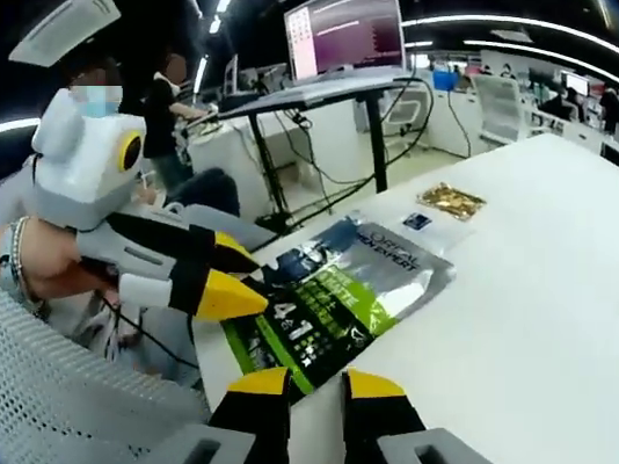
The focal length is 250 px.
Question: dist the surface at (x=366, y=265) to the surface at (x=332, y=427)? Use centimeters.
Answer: Looks like 11.8 cm.

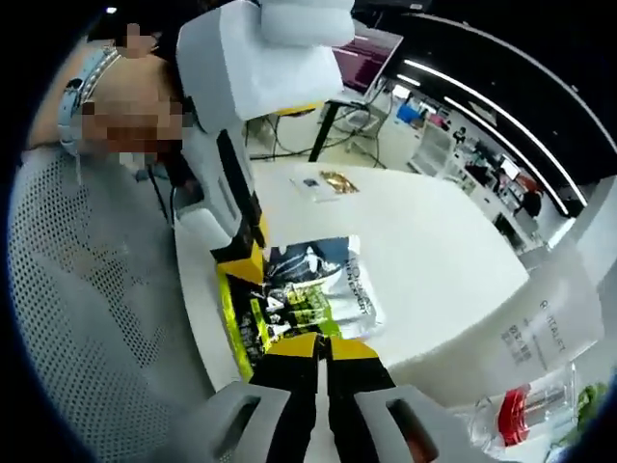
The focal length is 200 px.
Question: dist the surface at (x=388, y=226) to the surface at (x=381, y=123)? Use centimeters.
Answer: Looks like 288.9 cm.

